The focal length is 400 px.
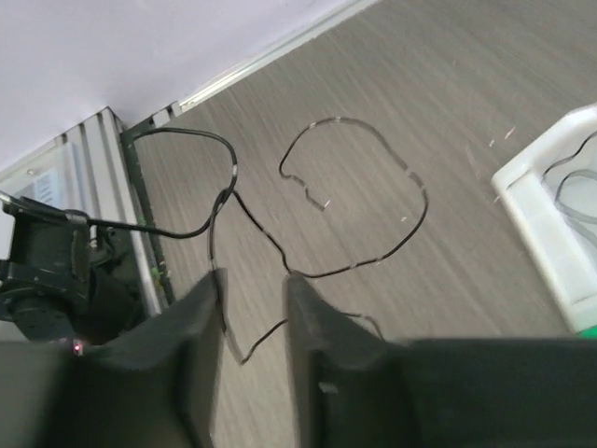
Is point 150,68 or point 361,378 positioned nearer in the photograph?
point 361,378

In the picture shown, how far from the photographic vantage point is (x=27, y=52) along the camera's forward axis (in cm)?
44.8

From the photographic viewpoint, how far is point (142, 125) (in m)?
0.53

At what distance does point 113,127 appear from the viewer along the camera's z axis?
52.7 cm

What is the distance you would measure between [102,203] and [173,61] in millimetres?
223

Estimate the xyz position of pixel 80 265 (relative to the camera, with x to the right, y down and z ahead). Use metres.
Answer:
(-0.157, 0.030, 0.277)

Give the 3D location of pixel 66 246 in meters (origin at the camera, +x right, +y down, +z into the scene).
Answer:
(-0.166, 0.016, 0.273)

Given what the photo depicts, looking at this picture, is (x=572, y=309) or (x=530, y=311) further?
(x=530, y=311)

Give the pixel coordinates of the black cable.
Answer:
(341, 273)

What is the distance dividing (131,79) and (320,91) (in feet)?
0.88

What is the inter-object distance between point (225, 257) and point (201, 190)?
0.09 m

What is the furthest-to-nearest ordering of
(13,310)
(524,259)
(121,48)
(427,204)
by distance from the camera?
(121,48)
(427,204)
(524,259)
(13,310)

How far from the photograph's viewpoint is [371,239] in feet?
1.15

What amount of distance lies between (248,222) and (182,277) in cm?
8.3

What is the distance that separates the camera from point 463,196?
347 mm

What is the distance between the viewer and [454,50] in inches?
16.65

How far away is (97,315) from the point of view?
315 millimetres

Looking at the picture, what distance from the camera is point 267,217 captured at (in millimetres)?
388
